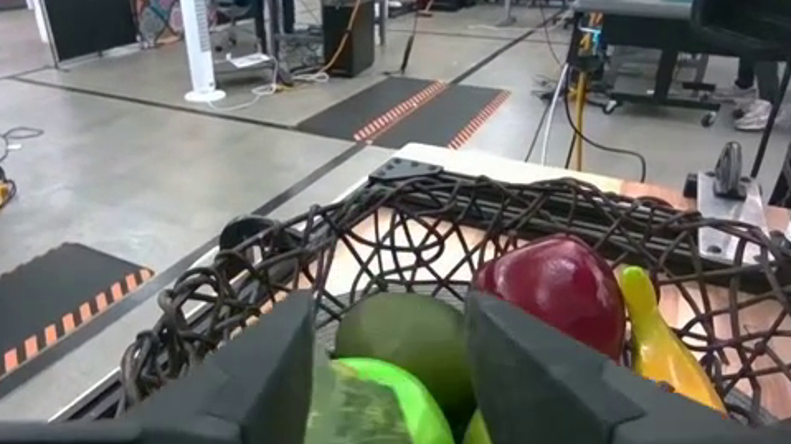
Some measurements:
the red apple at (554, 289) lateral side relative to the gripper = right
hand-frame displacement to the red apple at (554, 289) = right: 9.4 cm / down: 6.8 cm / forward: 14.2 cm
